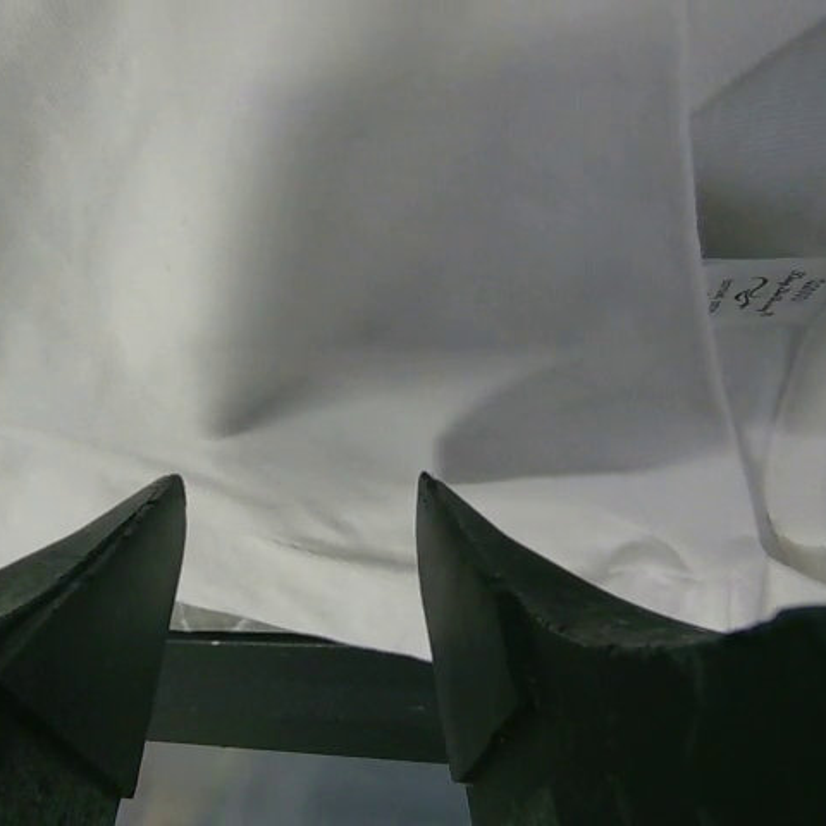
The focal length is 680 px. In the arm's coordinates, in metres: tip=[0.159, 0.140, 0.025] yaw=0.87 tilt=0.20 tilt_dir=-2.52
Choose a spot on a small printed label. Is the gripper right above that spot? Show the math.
Small printed label: pixel (764, 288)
Where the gripper would land: (312, 440)
Error right in the picture ≈ 0.078 m
Error up in the picture ≈ 0.054 m
Picture right, in the arm's axes = (cos(yaw), sin(yaw)) = (cos(0.87), sin(0.87)) = (0.645, 0.764)
Picture up, in the arm's axes = (-sin(yaw), cos(yaw)) = (-0.764, 0.645)
Move = error right * picture right + error up * picture up = 0.078 * (0.645, 0.764) + 0.054 * (-0.764, 0.645) = (0.009, 0.094) m
New position = tip + move = (0.159, 0.140) + (0.009, 0.094) = (0.168, 0.234) m
Length of the move = sqrt(0.009^2 + 0.094^2) = 0.094 m
Lined up (within 0.02 m)? 0.094 >= 0.02, so no
